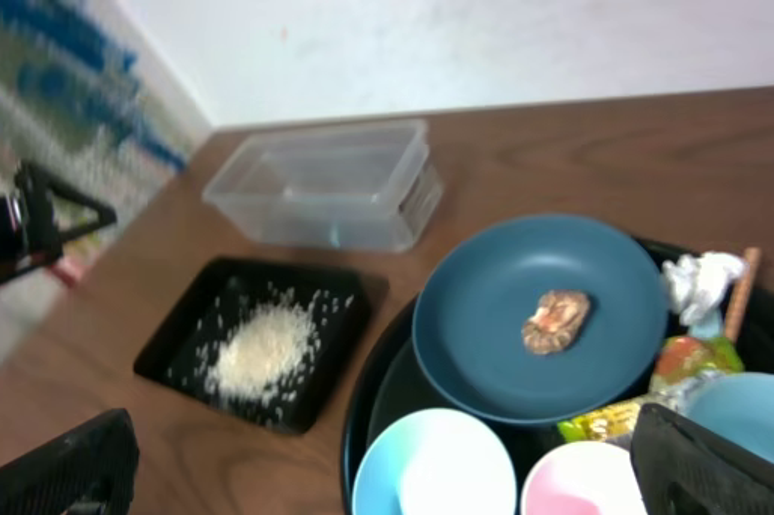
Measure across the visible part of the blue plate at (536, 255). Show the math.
Actual size ≈ 19.9 cm
Opposite edges: (419, 359), (661, 279)
Size in the image = √((661 - 419)² + (359 - 279)²) = 255 px
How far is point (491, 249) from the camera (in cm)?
47.5
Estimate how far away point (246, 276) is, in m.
0.665
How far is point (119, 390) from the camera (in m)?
0.638
